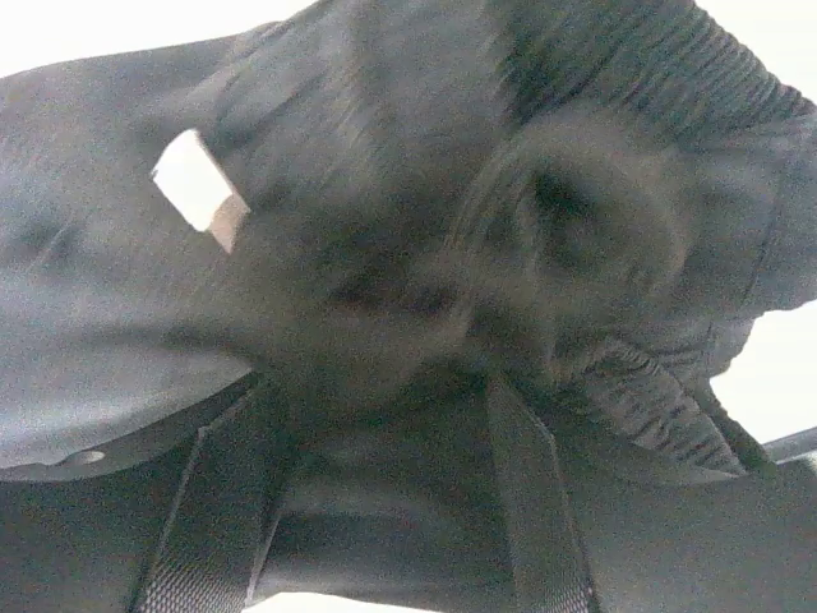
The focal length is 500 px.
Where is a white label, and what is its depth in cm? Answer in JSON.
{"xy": [194, 183], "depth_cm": 10.9}
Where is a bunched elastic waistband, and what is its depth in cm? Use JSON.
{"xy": [659, 406], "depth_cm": 12.2}
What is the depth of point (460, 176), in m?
0.107
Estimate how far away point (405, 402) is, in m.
0.129
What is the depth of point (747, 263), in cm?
11.0
